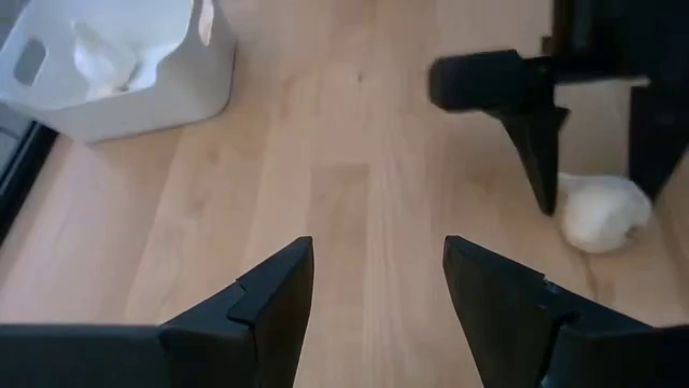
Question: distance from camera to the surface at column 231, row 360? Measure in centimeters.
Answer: Estimated at 5.2 centimeters.

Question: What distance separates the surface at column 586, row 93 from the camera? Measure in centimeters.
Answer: The surface at column 586, row 93 sits about 27.0 centimeters away.

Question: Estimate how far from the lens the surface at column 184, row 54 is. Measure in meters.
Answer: It's about 0.278 meters away.

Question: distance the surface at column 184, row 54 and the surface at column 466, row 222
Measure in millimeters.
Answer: roughly 254 millimeters

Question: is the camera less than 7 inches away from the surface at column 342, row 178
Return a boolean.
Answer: False

